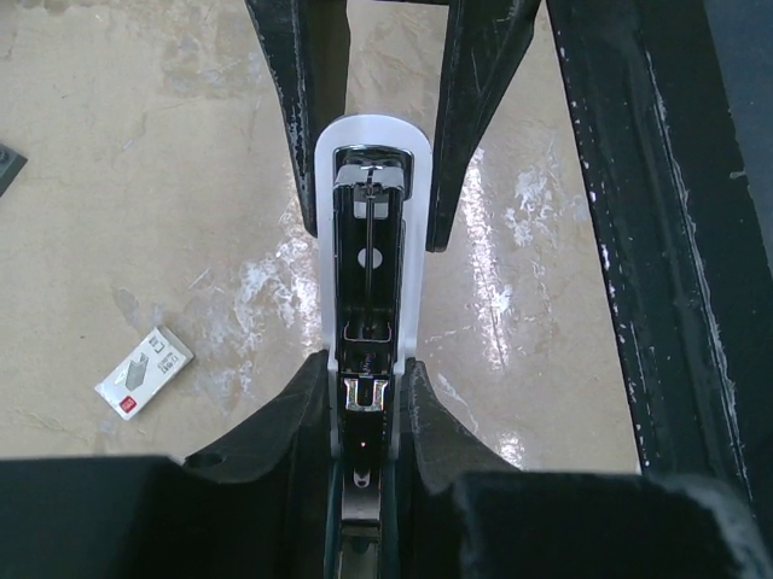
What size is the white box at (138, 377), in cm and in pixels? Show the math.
Real size ≈ 5.6 cm
Opposite edges: (111, 404), (178, 339)
Size in pixels = √((178 - 111)² + (404 - 339)²) = 93 px
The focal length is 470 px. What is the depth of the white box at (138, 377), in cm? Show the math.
Distance = focal length · real size / size in pixels = 470 · 5.6 / 93 = 28.3 cm
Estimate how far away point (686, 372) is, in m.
0.311
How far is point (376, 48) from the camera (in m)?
0.351
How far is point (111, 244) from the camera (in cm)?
32.6
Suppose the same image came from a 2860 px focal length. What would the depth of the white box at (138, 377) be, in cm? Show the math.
Distance = focal length · real size / size in pixels = 2860 · 5.6 / 93 = 172.2 cm
